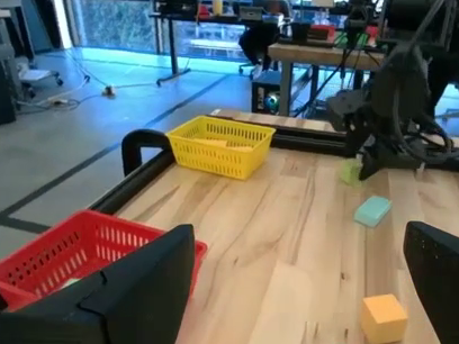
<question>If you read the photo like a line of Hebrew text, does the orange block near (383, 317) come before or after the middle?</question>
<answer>Before</answer>
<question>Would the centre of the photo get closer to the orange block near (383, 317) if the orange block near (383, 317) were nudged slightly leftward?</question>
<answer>Yes</answer>
